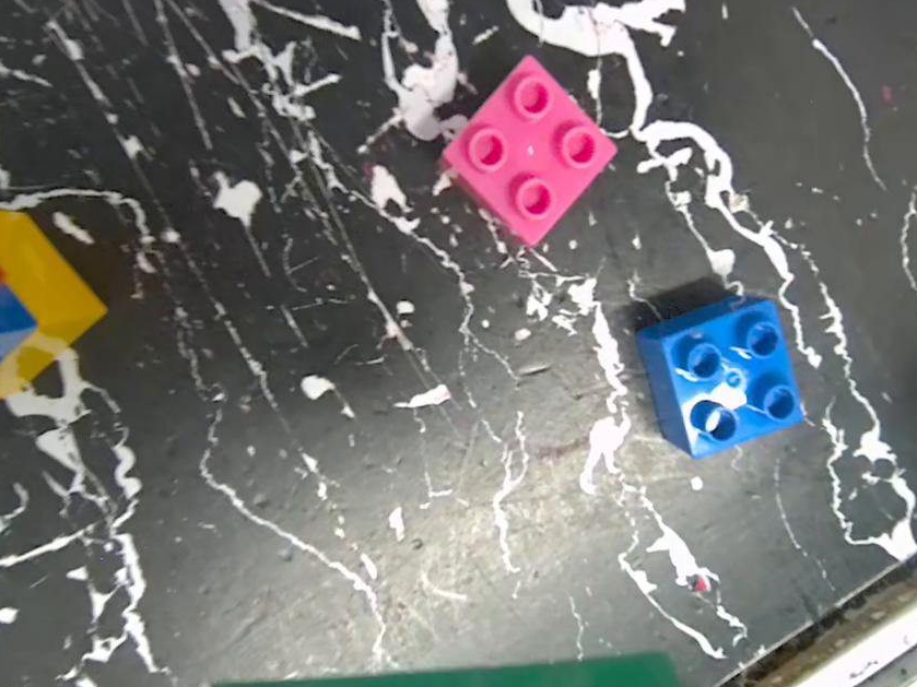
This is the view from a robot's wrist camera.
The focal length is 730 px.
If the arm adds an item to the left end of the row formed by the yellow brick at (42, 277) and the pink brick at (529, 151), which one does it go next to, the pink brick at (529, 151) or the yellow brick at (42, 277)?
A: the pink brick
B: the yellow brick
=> B: the yellow brick
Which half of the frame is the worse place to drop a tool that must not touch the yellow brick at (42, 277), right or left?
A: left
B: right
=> A: left
